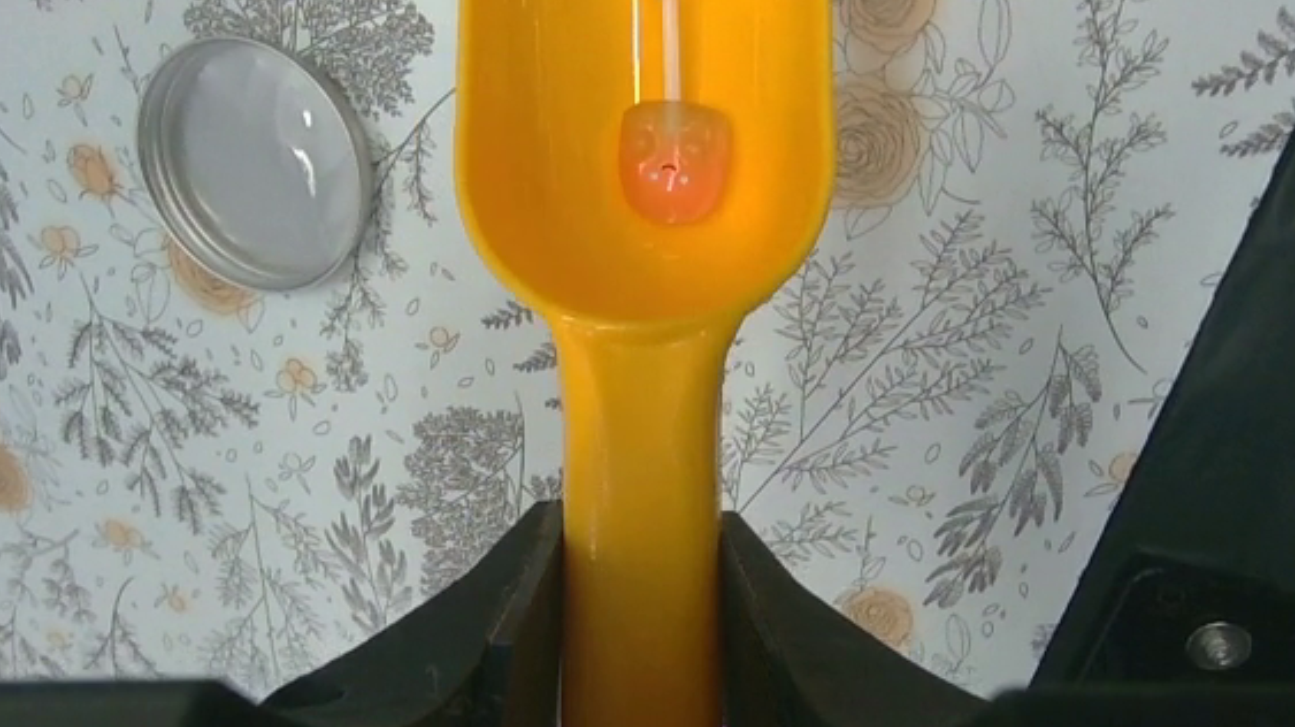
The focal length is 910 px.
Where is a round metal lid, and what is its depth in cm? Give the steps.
Pixel: (251, 148)
Edge pixels: (255, 42), (255, 288)
Span in pixels = 288 − 42 = 246 px
Real span ≈ 8.6 cm
Depth = focal length × real span / span in pixels = 910 × 8.6 / 246 = 31.8 cm
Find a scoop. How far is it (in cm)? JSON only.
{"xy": [645, 300], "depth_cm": 13.2}
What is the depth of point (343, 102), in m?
0.30
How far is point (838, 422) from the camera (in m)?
0.31
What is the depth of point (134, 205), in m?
0.34
